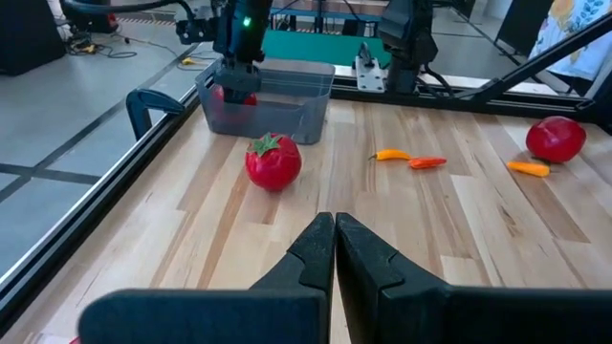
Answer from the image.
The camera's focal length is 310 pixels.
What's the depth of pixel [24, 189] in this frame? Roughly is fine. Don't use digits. one hundred sixty-one centimetres
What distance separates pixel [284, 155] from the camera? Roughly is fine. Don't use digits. thirty-five centimetres
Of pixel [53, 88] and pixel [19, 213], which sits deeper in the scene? pixel [53, 88]
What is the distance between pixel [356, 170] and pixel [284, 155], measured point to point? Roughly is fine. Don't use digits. twelve centimetres
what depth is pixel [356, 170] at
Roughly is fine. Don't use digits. forty-two centimetres
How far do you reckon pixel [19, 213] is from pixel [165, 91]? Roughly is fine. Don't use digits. one hundred forty-five centimetres
